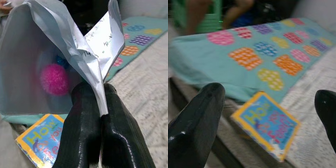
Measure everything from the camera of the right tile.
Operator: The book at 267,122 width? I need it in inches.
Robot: 7.3
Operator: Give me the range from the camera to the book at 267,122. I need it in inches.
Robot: 17.3
